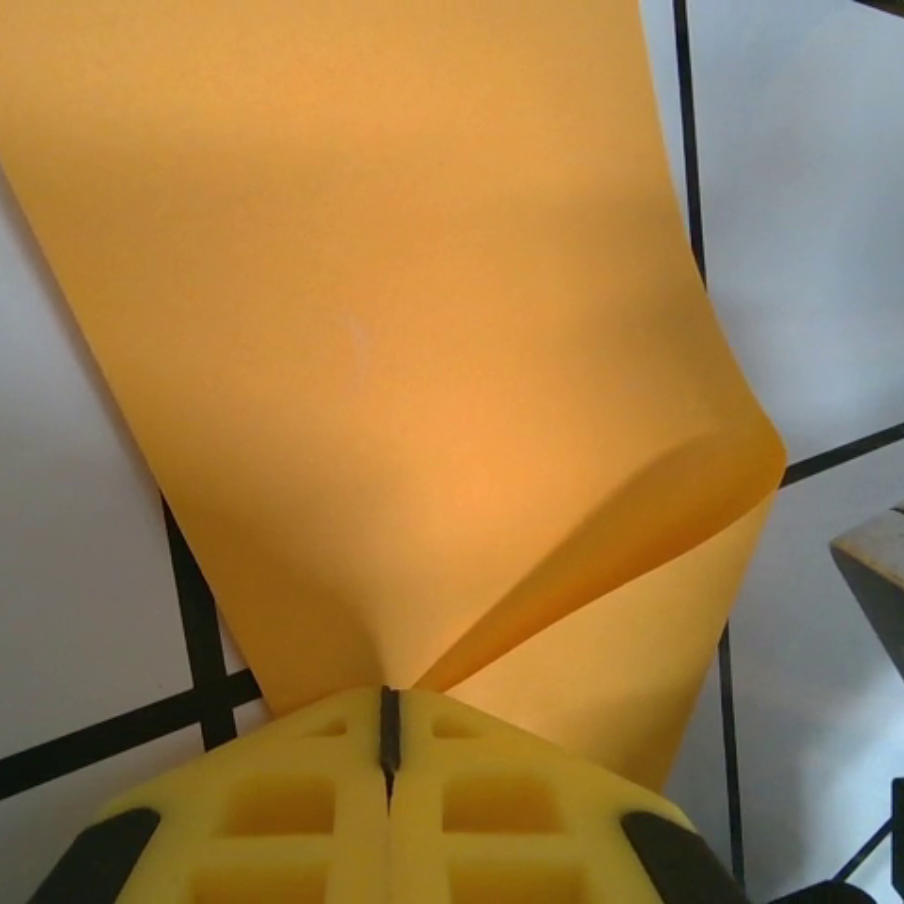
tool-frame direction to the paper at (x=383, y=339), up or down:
up
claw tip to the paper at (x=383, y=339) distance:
4.9 cm
